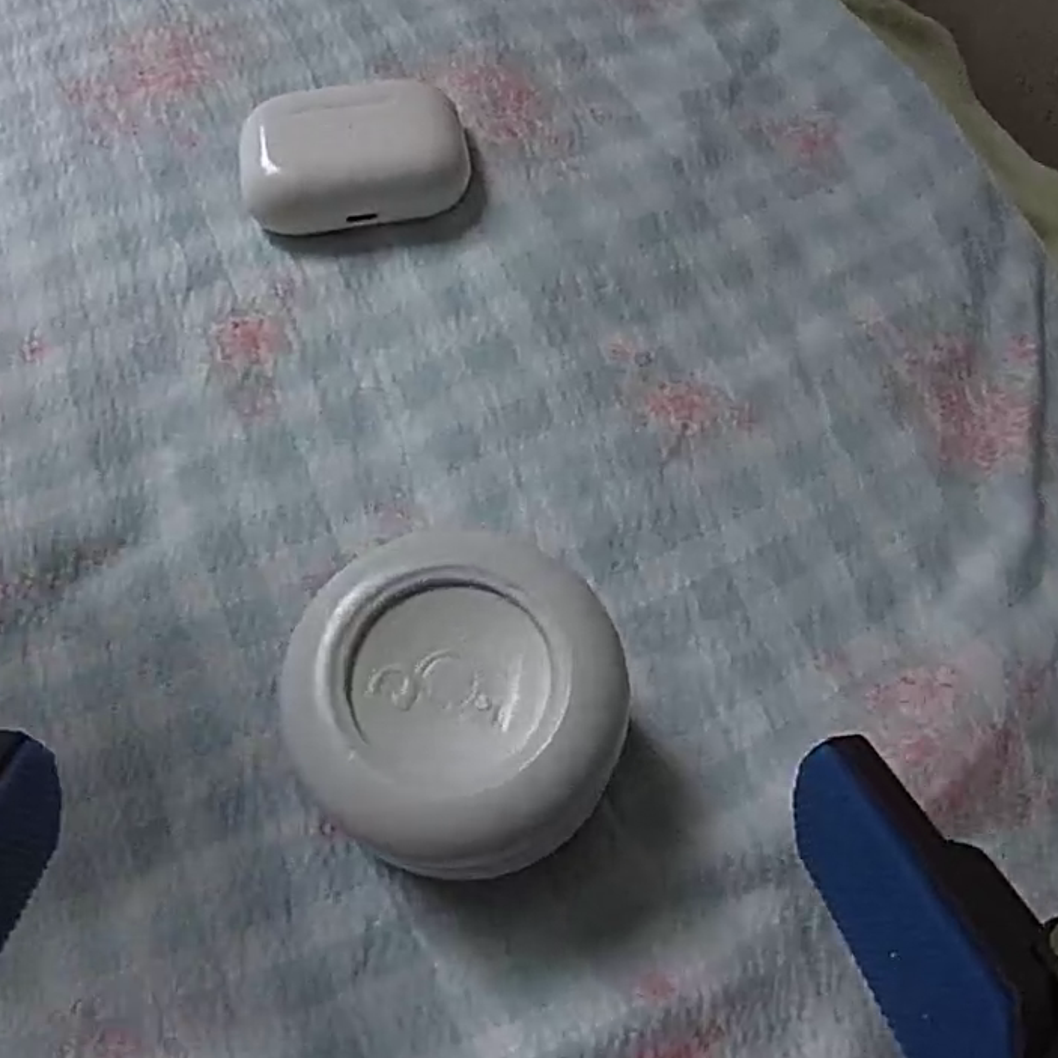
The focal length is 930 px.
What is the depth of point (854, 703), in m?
0.18
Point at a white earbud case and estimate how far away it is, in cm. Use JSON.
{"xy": [355, 163], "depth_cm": 22.2}
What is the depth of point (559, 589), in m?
0.15
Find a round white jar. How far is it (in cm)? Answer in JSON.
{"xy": [456, 699], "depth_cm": 14.4}
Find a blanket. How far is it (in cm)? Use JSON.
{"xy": [869, 364], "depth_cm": 21.8}
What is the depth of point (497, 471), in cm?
20.1
